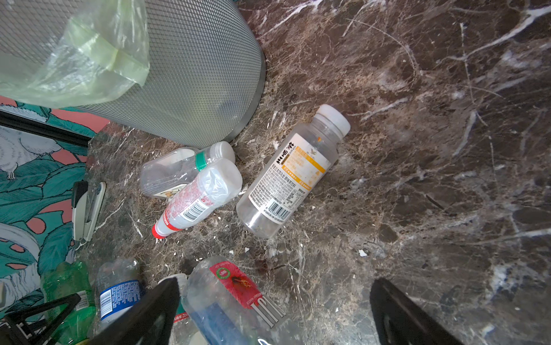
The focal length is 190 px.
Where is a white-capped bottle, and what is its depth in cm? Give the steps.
Location: (305, 156)
Edge pixels: (247, 227), (340, 113)
Apparent span = √((340 - 247)² + (227 - 113)²) = 147 px
Physical span ≈ 14.7 cm
Depth = focal length · physical span / apparent span = 190 · 14.7 / 147 = 19.0 cm
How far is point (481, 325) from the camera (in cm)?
15.0
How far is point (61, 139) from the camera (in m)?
0.659
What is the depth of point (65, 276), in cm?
39.3
